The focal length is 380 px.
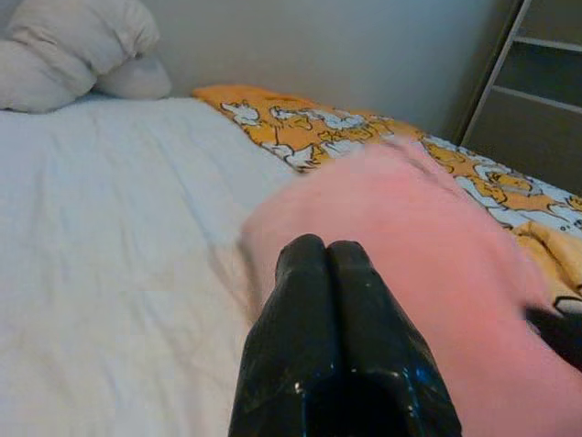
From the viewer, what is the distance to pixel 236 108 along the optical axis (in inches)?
42.23

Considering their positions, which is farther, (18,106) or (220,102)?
(220,102)

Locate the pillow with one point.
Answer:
(438,264)

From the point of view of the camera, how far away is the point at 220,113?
1032 mm

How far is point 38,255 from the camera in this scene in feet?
1.363

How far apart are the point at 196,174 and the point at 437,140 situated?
0.912 meters

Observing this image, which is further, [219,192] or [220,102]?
[220,102]

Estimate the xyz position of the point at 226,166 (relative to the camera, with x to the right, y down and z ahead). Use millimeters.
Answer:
(-126, -101, 740)

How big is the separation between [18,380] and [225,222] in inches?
12.38

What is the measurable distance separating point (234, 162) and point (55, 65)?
0.442 meters

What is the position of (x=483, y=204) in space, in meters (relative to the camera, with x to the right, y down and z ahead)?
(0.438, -0.032, 0.839)

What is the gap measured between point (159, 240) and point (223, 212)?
0.120 meters

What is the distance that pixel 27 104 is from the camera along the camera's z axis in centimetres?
75.3

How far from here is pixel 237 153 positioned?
31.98 inches

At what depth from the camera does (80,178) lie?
1.895ft

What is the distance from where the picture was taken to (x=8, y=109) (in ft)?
2.451

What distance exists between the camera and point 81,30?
2.666 ft

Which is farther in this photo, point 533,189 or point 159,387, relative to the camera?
point 533,189
